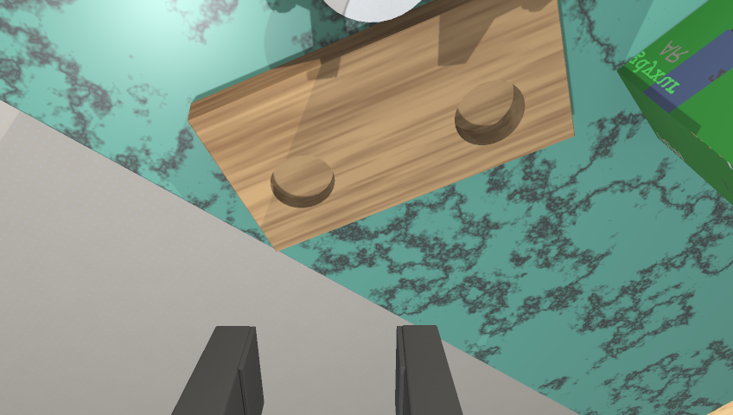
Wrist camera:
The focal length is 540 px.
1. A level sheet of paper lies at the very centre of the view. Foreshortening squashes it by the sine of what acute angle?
51°
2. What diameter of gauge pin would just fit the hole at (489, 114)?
32 millimetres
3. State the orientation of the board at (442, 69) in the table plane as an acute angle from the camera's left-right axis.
20°
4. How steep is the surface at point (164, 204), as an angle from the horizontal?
0°
